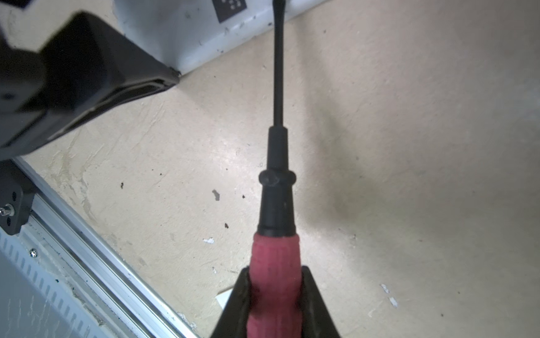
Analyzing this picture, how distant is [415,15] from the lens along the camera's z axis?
0.320 feet

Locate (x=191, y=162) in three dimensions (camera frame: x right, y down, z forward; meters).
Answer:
(-0.058, -0.005, 0.154)

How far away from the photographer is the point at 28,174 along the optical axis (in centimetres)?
22.3

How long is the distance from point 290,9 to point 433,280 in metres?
0.16

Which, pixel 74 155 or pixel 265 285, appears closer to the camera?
pixel 265 285

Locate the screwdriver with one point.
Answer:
(278, 76)

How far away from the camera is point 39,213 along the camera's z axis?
23.0 centimetres

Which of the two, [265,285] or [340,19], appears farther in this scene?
[340,19]

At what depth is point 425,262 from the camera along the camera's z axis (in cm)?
11.9

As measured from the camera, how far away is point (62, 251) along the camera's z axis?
0.23 meters

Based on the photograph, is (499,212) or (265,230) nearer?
(265,230)

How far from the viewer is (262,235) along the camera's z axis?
0.272 ft

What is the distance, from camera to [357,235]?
0.13 meters

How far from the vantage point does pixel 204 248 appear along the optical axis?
0.17 m

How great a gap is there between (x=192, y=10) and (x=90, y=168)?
16.3cm

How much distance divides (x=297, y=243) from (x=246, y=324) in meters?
0.03

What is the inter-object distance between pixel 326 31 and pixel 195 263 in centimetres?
17.9

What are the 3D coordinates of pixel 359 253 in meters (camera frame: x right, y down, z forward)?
(0.055, 0.049, 0.130)
